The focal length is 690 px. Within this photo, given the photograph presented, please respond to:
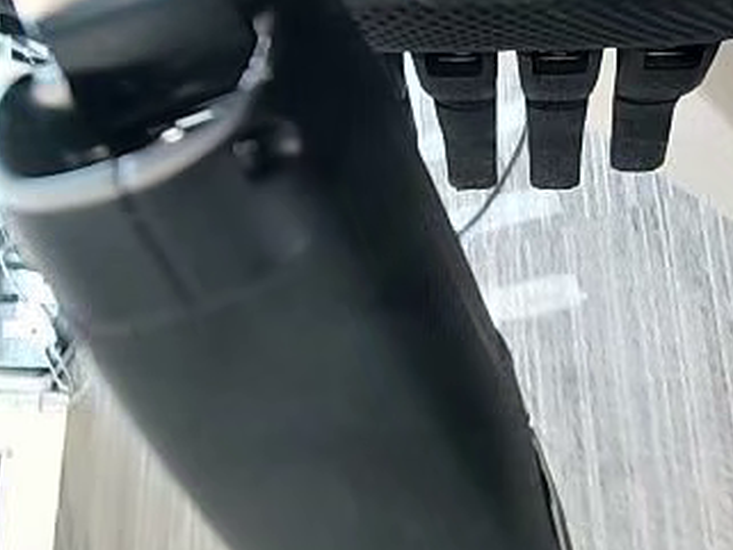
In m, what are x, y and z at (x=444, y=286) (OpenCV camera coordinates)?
(0.007, 0.001, 0.061)

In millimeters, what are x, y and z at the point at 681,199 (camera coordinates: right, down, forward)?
(340, -81, 703)

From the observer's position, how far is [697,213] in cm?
68.7

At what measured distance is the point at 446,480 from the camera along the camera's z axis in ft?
0.207

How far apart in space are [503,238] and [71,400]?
1211 millimetres

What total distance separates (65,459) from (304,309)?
1.783 meters

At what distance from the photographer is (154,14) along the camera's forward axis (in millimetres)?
54

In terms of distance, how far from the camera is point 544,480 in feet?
0.265

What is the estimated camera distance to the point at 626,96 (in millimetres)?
137

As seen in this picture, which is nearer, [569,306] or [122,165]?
[122,165]

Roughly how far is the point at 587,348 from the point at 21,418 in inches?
49.57

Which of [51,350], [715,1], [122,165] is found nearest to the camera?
[122,165]

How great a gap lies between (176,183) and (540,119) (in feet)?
0.382

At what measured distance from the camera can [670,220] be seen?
71.0 cm

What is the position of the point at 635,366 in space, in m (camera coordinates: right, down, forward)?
(0.291, 0.101, 0.721)

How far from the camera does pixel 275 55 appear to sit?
5.2 centimetres

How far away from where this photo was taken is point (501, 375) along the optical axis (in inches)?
2.73

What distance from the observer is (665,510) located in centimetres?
67.4

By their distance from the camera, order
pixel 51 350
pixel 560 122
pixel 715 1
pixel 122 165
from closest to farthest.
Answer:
pixel 122 165
pixel 715 1
pixel 560 122
pixel 51 350

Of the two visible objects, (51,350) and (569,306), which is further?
(51,350)

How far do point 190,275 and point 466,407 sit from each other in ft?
0.086

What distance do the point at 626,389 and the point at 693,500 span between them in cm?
13.0

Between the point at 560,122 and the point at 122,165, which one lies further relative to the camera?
the point at 560,122
